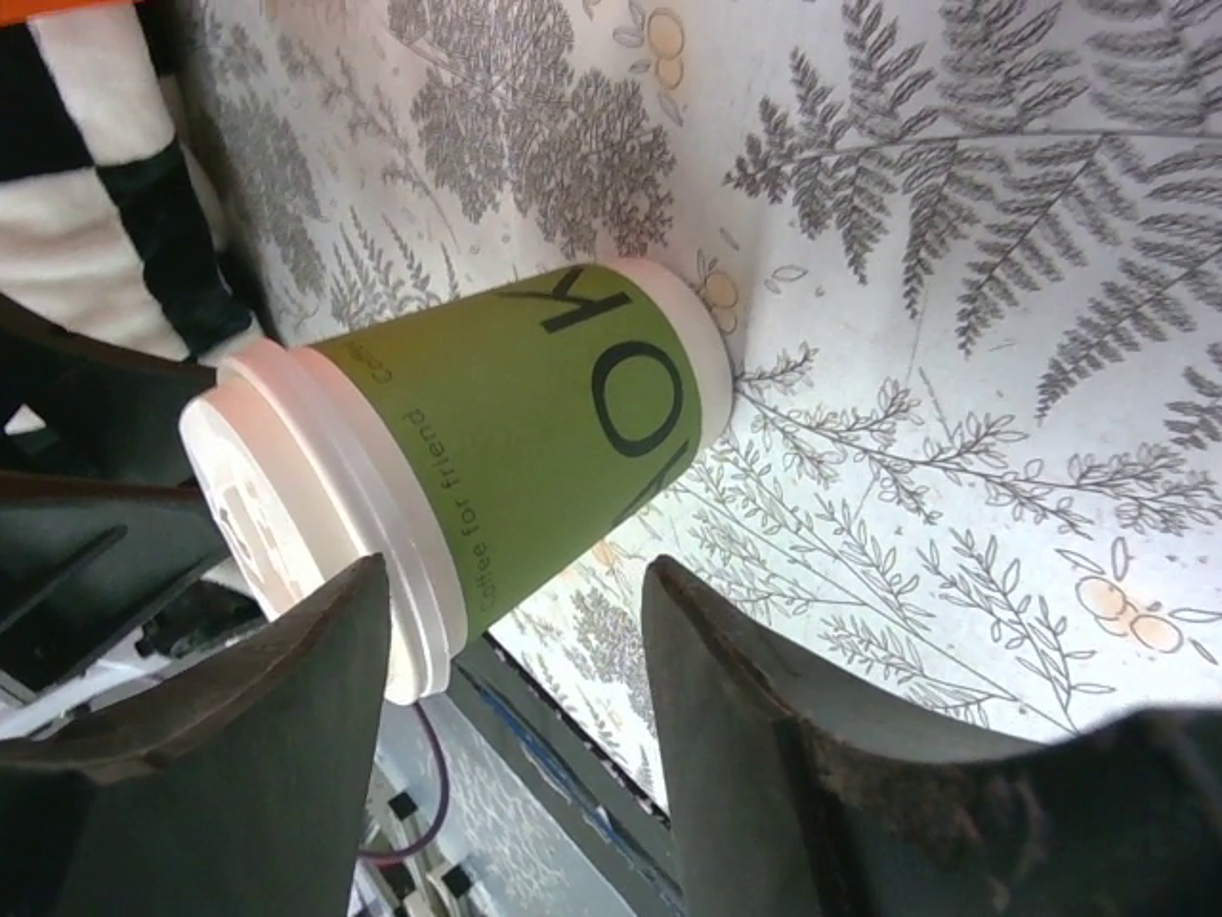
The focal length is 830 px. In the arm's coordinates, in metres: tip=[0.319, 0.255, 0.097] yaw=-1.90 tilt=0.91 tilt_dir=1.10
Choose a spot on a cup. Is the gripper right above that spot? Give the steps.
Cup: at (543, 411)
Going straight down, the gripper lands at: (835, 374)
Offset right in the picture ≈ -0.029 m
Offset up in the picture ≈ 0.003 m
Picture right, in the arm's axes = (cos(yaw), sin(yaw)) = (cos(-1.90), sin(-1.90)) = (-0.323, -0.946)
Picture up, in the arm's axes = (-sin(yaw), cos(yaw)) = (0.946, -0.323)
Move = offset right · picture right + offset up · picture up = -0.029 · (-0.323, -0.946) + 0.003 · (0.946, -0.323) = (0.012, 0.026) m
New position = tip + move = (0.319, 0.255) + (0.012, 0.026) = (0.331, 0.281) m
Length of the move = √(0.012² + 0.026²) = 0.029 m
Lined up (within 0.02 m)? 0.029 ≥ 0.02, so no
